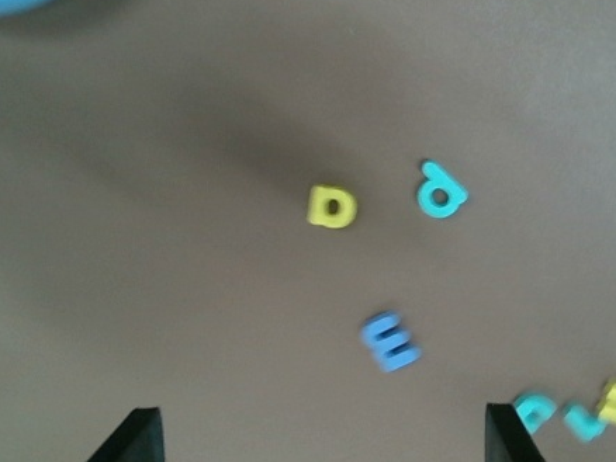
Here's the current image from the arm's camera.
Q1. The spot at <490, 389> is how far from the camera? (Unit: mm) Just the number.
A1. 352

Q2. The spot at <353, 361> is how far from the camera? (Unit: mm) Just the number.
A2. 363

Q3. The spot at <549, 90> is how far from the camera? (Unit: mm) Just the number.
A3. 283

